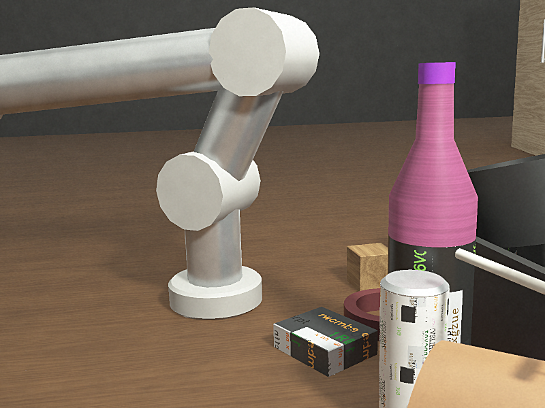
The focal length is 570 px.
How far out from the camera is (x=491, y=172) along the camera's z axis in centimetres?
66.9

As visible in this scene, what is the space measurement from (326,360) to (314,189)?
975 mm

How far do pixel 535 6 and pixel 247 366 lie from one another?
186.9 cm

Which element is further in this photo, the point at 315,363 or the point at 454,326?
the point at 315,363

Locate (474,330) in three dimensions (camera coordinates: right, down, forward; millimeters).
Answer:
(216, 135, 612)

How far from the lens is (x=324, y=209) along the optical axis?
4.236ft

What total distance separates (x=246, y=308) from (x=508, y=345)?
1.020ft

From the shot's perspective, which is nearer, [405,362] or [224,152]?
[405,362]

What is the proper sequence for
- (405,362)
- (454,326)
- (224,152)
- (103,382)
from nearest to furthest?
(405,362) < (454,326) < (103,382) < (224,152)

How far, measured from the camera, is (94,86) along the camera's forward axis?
666 mm

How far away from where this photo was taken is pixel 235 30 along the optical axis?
0.620m

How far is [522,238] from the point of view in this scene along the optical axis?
25.96 inches

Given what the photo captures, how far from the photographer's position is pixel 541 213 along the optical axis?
25.42 inches

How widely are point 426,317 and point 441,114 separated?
0.169 m

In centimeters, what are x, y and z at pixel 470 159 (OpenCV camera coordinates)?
(67.8, -15.3, 196.1)

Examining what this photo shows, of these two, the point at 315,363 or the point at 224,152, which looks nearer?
the point at 315,363

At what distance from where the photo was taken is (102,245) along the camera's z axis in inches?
41.41

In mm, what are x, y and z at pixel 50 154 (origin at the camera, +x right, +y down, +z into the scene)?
(-943, -210, 2437)

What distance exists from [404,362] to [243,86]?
1.121 feet

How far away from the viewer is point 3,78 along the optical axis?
2.216 feet

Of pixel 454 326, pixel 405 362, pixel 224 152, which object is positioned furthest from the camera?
pixel 224 152

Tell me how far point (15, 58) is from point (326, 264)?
528 mm

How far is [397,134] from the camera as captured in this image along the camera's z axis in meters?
2.820
